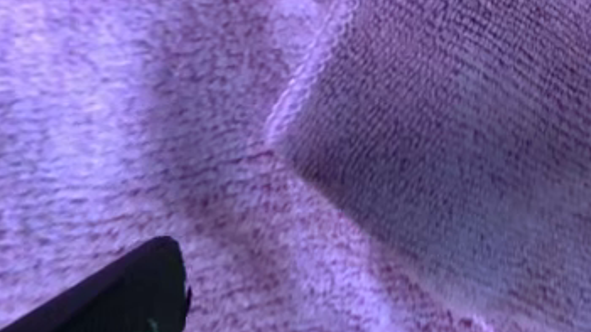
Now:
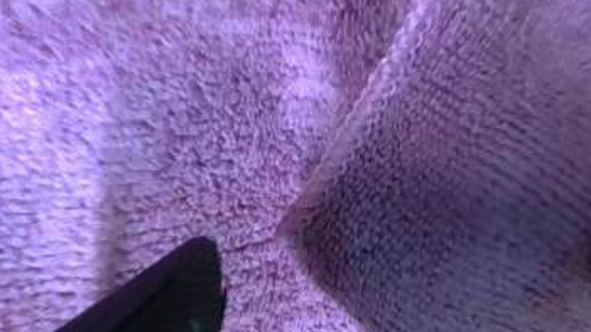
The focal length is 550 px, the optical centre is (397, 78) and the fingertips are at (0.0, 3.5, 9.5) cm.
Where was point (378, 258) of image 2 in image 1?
[355, 146]
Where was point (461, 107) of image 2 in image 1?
[425, 2]
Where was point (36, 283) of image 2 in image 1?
[51, 192]
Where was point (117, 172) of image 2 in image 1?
[120, 88]
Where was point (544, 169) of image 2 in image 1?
[504, 60]
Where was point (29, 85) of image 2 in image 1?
[37, 13]
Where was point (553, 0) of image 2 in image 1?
out of view
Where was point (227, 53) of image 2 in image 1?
out of view
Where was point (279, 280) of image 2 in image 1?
[273, 191]
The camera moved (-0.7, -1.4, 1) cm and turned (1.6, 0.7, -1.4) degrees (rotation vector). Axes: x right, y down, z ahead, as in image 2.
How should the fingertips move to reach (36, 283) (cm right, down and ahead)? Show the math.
Match in image 1: (51, 192)
Lens distortion: small
With the camera's turn undone = (51, 192) rotated by (-1.6, -0.7, 1.4) degrees = (37, 200)
Disparity in y = 200 - 283 = -83 px
Pixels from centre = 200 - 78 = 122 px
Depth = (focal length * move down - pixels from centre * move ahead) / disparity = (550 * (-1.4) - 122 * 1) / (-83) = (-770 - 122) / (-83) = -892 / (-83) = 10.7 cm
Right of the camera = (x - centre x) * depth / focal length = (36 - 397) * 10.7 / 550 = -7.0 cm
Down from the camera = (y - centre y) * depth / focal length = (283 - 78) * 10.7 / 550 = 4.0 cm
From the fingertips = (right, down, depth) - fingertips = (-7.0, 4.0, 10.7) - (0.0, 3.5, 9.5) = (-7.0, 0.5, 1.2) cm
Would the fingertips close on that exact spot? no
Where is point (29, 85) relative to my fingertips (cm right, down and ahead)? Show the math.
Match in image 1: (37, 13)
Lens distortion: small
With the camera's turn undone = (37, 13) rotated by (-1.6, -0.7, 1.4) degrees = (30, 19)
Disparity in y = 19 - 85 = -66 px
Pixels from centre = 19 - 78 = -59 px
Depth = (focal length * move down - pixels from centre * move ahead) / disparity = (550 * (-1.4) - (-59) * 1) / (-66) = (-770 - (-59)) / (-66) = -711 / (-66) = 10.8 cm
Right of the camera = (x - centre x) * depth / focal length = (29 - 397) * 10.8 / 550 = -7.2 cm
Down from the camera = (y - centre y) * depth / focal length = (85 - 78) * 10.8 / 550 = 0.1 cm
From the fingertips = (right, down, depth) - fingertips = (-7.2, 0.1, 10.8) - (0.0, 3.5, 9.5) = (-7.2, -3.4, 1.3) cm
Would the fingertips close on that exact spot? no
